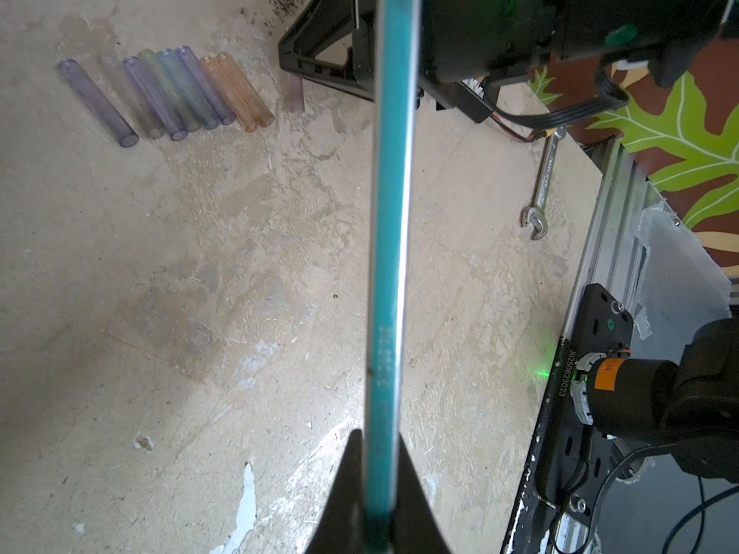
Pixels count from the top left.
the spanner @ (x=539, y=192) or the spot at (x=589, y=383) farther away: The spanner @ (x=539, y=192)
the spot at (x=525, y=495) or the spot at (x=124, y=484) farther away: The spot at (x=525, y=495)
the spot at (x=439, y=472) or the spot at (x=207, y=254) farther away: The spot at (x=439, y=472)
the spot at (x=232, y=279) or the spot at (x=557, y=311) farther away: The spot at (x=557, y=311)
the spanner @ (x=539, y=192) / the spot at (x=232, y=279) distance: 29.7 centimetres
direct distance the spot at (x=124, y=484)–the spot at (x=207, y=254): 11.5 centimetres
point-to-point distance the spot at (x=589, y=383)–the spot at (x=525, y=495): 10.4 centimetres
